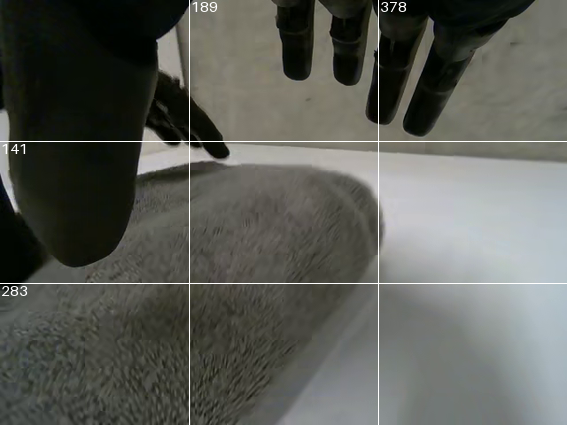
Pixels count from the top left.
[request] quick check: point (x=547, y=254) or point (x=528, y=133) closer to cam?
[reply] point (x=547, y=254)
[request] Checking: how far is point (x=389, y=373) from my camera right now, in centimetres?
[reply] 21
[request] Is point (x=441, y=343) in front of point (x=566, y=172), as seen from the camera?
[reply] yes
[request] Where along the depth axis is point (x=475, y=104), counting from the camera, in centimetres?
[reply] 55
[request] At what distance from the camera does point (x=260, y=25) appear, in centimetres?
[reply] 72
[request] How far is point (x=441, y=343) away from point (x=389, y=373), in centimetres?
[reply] 4
